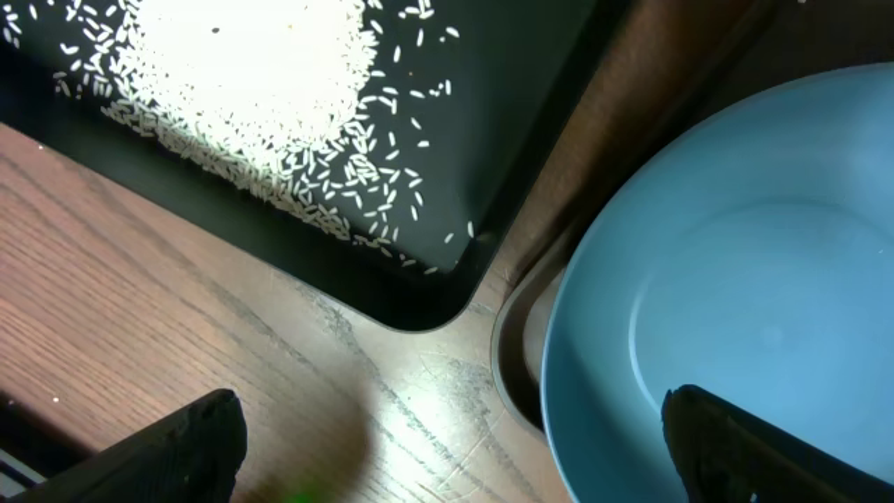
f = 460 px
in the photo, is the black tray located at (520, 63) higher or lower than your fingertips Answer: In the photo, the black tray located at (520, 63) appears higher than the fingertips.
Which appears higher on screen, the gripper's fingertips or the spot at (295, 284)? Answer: The spot at (295, 284) is higher in the photo.
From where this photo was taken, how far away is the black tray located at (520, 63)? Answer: 18.4 cm, roughly.
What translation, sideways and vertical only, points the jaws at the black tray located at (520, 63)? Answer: I'd say 2.9 cm right and 6.0 cm up.
